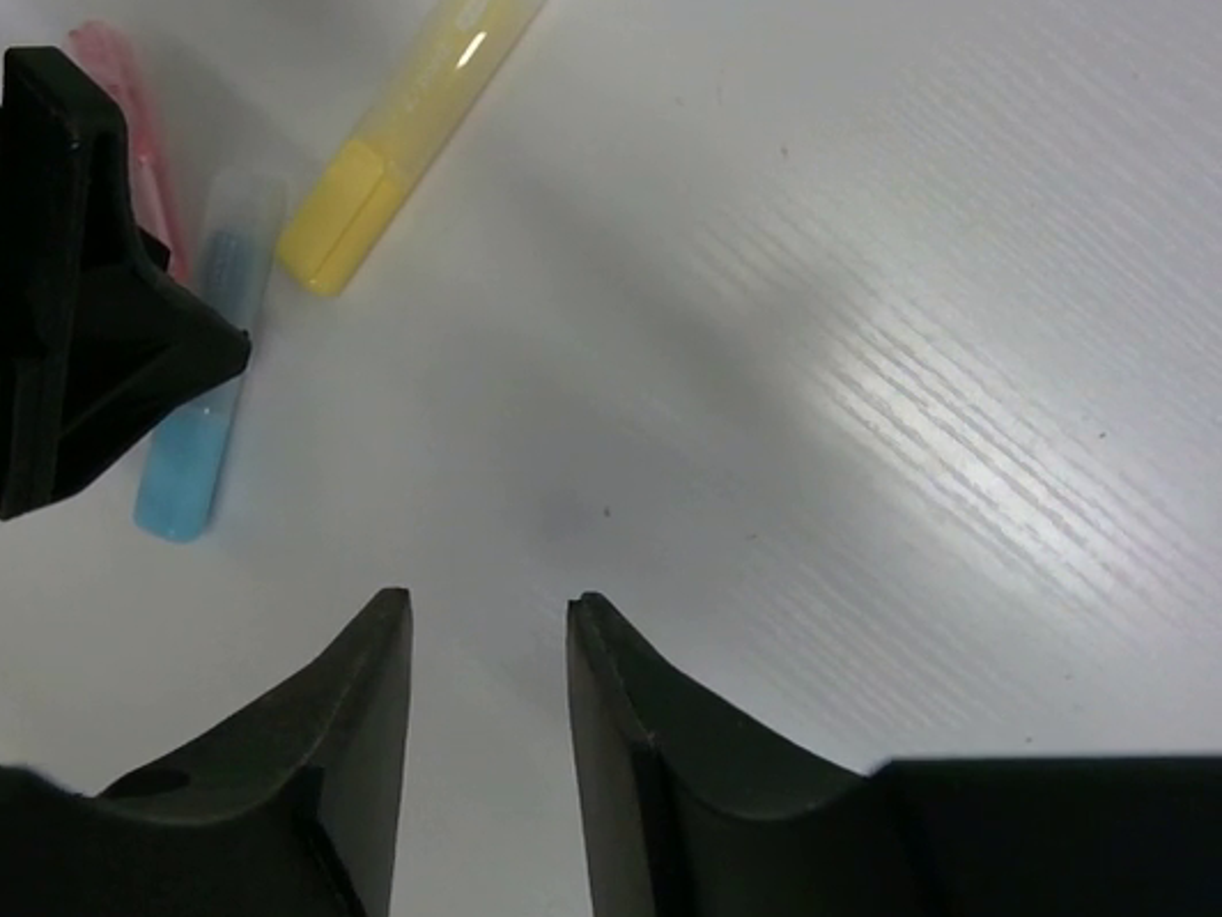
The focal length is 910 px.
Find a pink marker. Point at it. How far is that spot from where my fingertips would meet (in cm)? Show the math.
Where the fingertips would meet: at (486, 614), depth ~ 14.9 cm
Pink marker: at (102, 51), depth ~ 27.6 cm
Ahead = object depth - fingertip depth = 27.6 - 14.9 = 12.7 cm
Right of the fingertips ~ -12.1 cm
Down from the fingertips ~ -15.4 cm
Distance = sqrt(ahead**2 + right**2 + down**2) = sqrt(12.7**2 + (-12.1)**2 + (-15.4)**2) = 23.3 cm
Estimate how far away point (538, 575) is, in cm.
27.0
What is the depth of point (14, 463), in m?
0.188
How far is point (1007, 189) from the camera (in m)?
0.220
